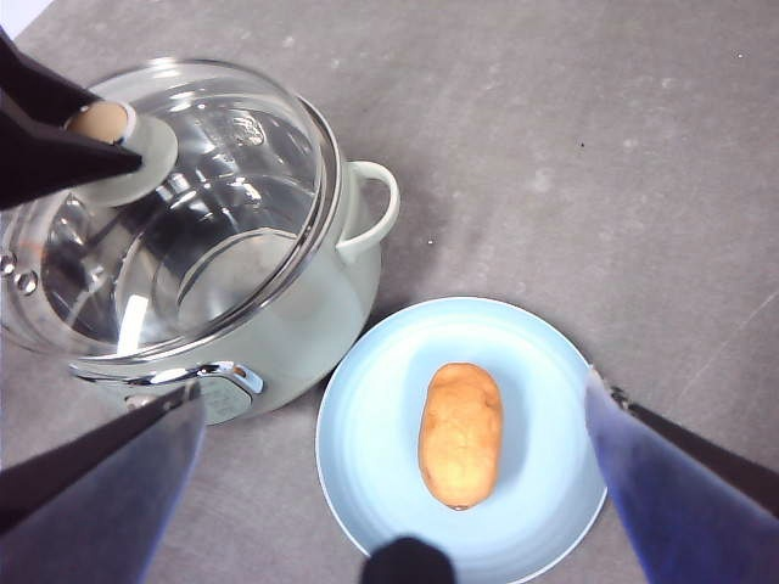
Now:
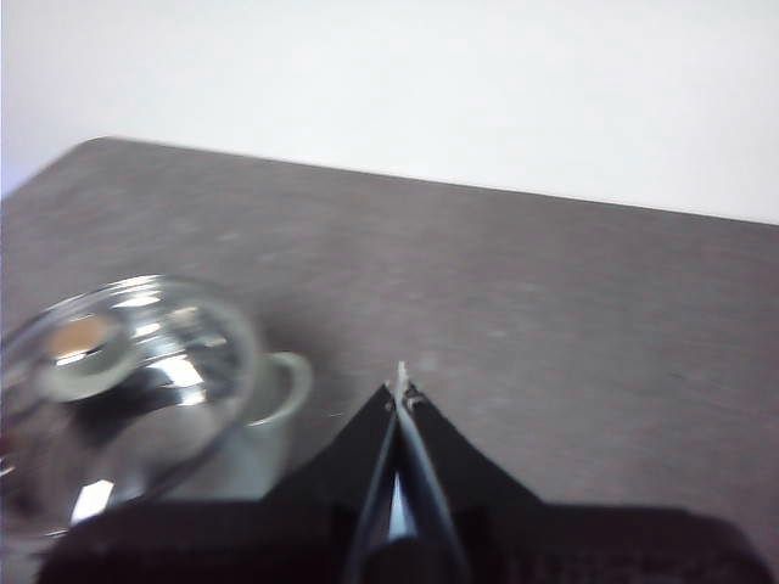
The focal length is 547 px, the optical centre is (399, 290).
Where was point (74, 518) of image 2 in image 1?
[154, 348]
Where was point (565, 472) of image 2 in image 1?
[717, 308]
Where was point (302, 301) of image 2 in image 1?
[382, 113]
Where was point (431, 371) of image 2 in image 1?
[542, 192]
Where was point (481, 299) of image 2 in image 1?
[607, 102]
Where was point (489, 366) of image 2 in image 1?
[619, 184]
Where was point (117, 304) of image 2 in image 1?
[169, 109]
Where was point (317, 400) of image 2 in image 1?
[406, 227]
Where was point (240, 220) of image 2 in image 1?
[303, 19]
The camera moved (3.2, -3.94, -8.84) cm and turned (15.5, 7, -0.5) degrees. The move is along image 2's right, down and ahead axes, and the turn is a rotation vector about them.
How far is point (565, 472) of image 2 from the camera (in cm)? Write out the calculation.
Match in image 1: (717, 308)
Lens distortion: small
With the camera's turn undone = (717, 308) rotated by (-15.5, -7, 0.5) degrees = (644, 458)
Disparity in x = 644 - 565 = 79 px
Pixels from centre = 644 - 399 = 245 px
Depth = (focal length * move right - pixels from centre * move ahead) / disparity = (547 * 3.2 - 245 * (-8.84)) / 79 = (1750.4 - (-2165.8)) / 79 = 3916.2 / 79 = 49.6 cm
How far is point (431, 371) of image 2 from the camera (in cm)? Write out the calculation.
Match in image 1: (542, 192)
Lens distortion: small
With the camera's turn undone = (542, 192) rotated by (-15.5, -7, 0.5) degrees = (471, 343)
Disparity in x = 471 - 431 = 40 px
Pixels from centre = 471 - 399 = 72 px
Depth = (focal length * move right - pixels from centre * move ahead) / disparity = (547 * 3.2 - 72 * (-8.84)) / 40 = (1750.4 - (-636.48)) / 40 = 2386.88 / 40 = 59.7 cm
